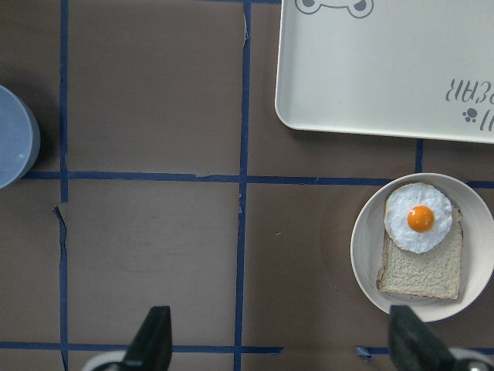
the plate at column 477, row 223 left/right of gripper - right
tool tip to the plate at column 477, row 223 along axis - 31.7 centimetres
